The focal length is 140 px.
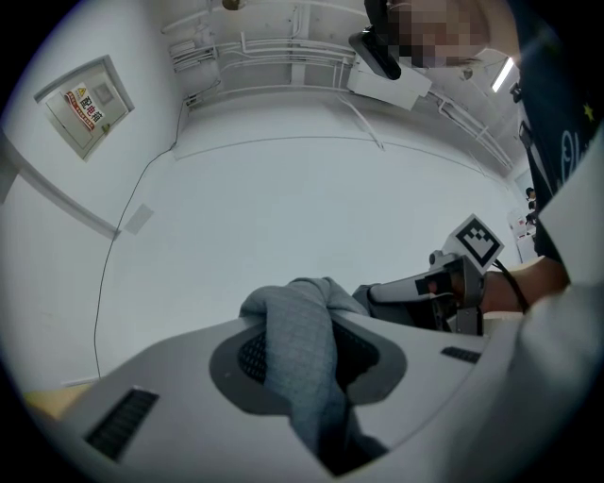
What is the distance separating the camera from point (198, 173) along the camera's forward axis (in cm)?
76.2

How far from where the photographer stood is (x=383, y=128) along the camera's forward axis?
113.3cm

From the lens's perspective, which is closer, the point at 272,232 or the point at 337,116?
the point at 272,232

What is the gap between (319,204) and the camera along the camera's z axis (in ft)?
2.329

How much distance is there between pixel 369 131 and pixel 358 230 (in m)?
1.077

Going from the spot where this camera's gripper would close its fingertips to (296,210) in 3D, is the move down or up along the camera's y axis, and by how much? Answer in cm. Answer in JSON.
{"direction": "up", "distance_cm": 19.1}

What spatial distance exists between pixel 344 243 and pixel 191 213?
2.668 feet

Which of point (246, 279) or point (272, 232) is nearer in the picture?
point (246, 279)

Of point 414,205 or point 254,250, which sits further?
point 414,205

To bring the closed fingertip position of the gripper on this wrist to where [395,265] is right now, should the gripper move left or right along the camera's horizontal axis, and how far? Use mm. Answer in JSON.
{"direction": "right", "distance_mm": 444}

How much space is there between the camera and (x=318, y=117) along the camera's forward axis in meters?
1.089

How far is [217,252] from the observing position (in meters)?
0.584

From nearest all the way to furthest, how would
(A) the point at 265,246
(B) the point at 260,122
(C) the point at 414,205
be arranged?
(A) the point at 265,246 < (C) the point at 414,205 < (B) the point at 260,122

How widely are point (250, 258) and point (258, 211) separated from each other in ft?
0.765

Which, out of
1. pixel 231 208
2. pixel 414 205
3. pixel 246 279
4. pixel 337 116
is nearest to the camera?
pixel 246 279

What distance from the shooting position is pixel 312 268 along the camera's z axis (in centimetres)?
58.7

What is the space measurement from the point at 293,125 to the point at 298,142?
0.274 m

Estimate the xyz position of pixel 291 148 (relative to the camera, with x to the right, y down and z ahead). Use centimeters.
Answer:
(-7.6, -61.7, 87.3)

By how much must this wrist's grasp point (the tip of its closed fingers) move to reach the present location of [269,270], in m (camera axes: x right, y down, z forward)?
(-0.144, 0.078, 0.463)

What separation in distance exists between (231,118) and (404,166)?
1.601 meters

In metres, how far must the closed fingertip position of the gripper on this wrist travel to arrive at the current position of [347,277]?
0.517

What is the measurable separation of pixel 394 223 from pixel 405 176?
0.468 meters

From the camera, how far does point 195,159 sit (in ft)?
2.661

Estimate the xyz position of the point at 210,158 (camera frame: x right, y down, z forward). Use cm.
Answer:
(-63.7, -55.9, 81.5)

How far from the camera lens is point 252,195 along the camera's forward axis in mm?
709

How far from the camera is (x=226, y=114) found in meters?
1.071

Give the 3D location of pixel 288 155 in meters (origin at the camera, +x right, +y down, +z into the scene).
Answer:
(-0.090, -0.545, 0.843)
